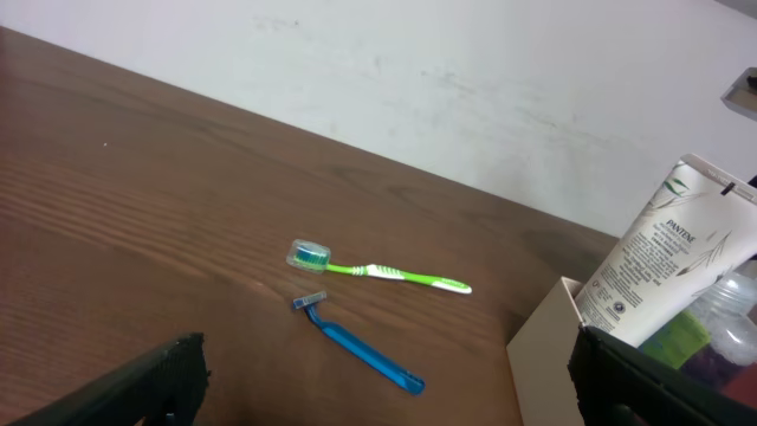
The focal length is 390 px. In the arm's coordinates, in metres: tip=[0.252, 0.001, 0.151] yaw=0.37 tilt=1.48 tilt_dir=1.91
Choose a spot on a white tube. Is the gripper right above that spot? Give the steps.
White tube: pixel (690, 238)
Going straight down, the gripper lands: below the image
Gap right in the image ≈ 0.193 m
Gap up in the image ≈ 0.125 m
Image right, in the arm's axes = (cos(yaw), sin(yaw)) = (cos(0.37), sin(0.37)) = (0.932, 0.362)
Image up, in the arm's axes = (-sin(yaw), cos(yaw)) = (-0.362, 0.932)
Move = gap right · image right + gap up · image up = 0.193 · (0.932, 0.362) + 0.125 · (-0.362, 0.932) = (0.135, 0.186) m
New position = tip + move = (0.252, 0.001) + (0.135, 0.186) = (0.387, 0.187) m
Length of the move = √(0.135² + 0.186²) = 0.230 m
Lined up (within 0.02 m)? 0.230 ≥ 0.02, so no
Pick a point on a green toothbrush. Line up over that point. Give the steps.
Green toothbrush: pixel (309, 256)
Going straight down, the gripper lands: below the image
Gap right in the image ≈ -0.014 m
Gap up in the image ≈ 0.206 m
Image right, in the arm's axes = (cos(yaw), sin(yaw)) = (cos(0.37), sin(0.37)) = (0.932, 0.362)
Image up, in the arm's axes = (-sin(yaw), cos(yaw)) = (-0.362, 0.932)
Move = gap right · image right + gap up · image up = -0.014 · (0.932, 0.362) + 0.206 · (-0.362, 0.932) = (-0.088, 0.187) m
New position = tip + move = (0.252, 0.001) + (-0.088, 0.187) = (0.164, 0.188) m
Length of the move = √((-0.088)² + 0.187²) = 0.207 m
Lined up before moving (within 0.02 m)? 0.207 ≥ 0.02, so no
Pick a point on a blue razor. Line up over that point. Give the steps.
Blue razor: pixel (400, 376)
Going straight down, the gripper lands: below the image
Gap right in the image ≈ 0.073 m
Gap up in the image ≈ 0.112 m
Image right, in the arm's axes = (cos(yaw), sin(yaw)) = (cos(0.37), sin(0.37)) = (0.932, 0.362)
Image up, in the arm's axes = (-sin(yaw), cos(yaw)) = (-0.362, 0.932)
Move = gap right · image right + gap up · image up = 0.073 · (0.932, 0.362) + 0.112 · (-0.362, 0.932) = (0.027, 0.131) m
New position = tip + move = (0.252, 0.001) + (0.027, 0.131) = (0.279, 0.132) m
Length of the move = √(0.027² + 0.131²) = 0.134 m
Lined up before moving (within 0.02 m)? 0.134 ≥ 0.02, so no
